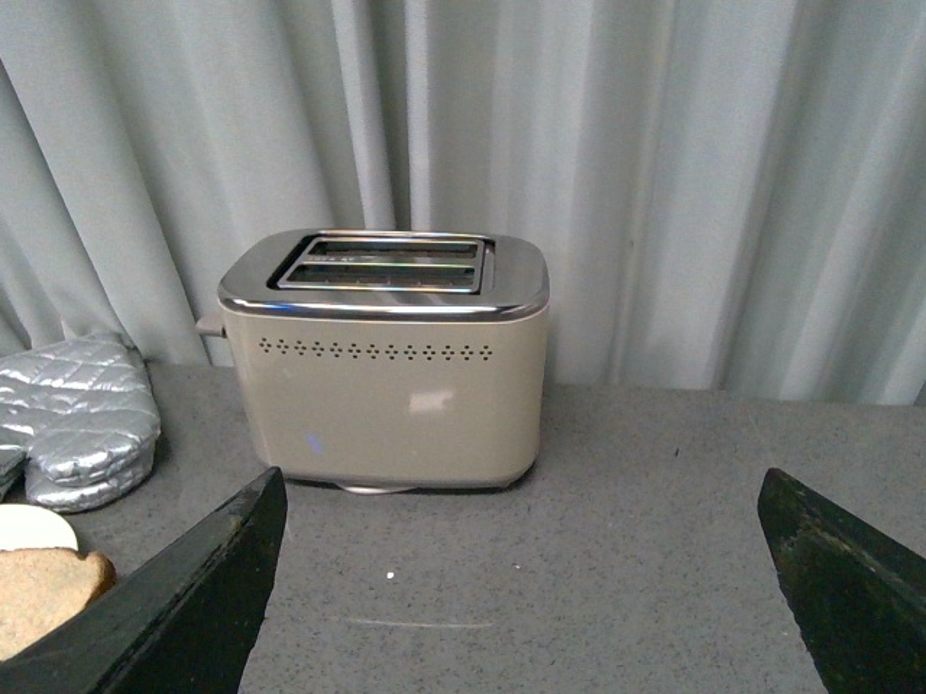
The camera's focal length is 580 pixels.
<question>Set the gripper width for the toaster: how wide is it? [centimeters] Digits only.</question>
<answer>23.5</answer>
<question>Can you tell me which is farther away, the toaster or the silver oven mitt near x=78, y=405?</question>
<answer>silver oven mitt</answer>
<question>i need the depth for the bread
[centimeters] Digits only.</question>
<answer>40.2</answer>
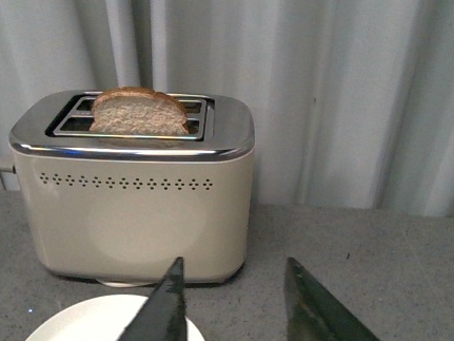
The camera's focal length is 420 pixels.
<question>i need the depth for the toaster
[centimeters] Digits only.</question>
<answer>41.9</answer>
